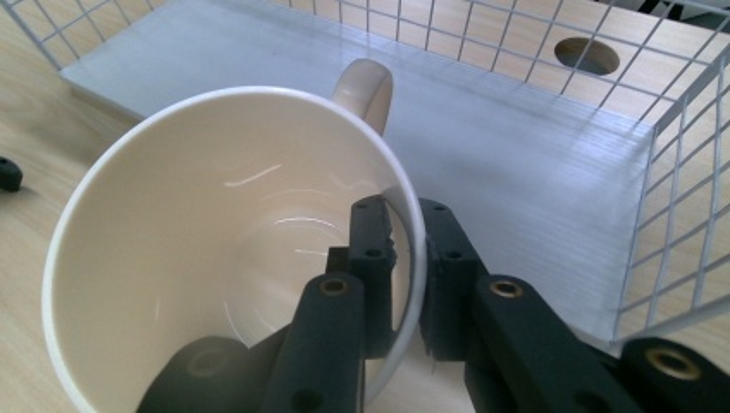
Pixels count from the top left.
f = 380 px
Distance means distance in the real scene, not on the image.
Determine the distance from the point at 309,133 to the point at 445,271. ~76 mm.
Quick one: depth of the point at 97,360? ~91 mm.
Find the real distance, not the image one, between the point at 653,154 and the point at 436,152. ~130 mm.
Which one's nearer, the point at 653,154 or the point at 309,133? The point at 309,133.
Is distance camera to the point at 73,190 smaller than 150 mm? No.
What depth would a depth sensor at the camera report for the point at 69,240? ~95 mm.
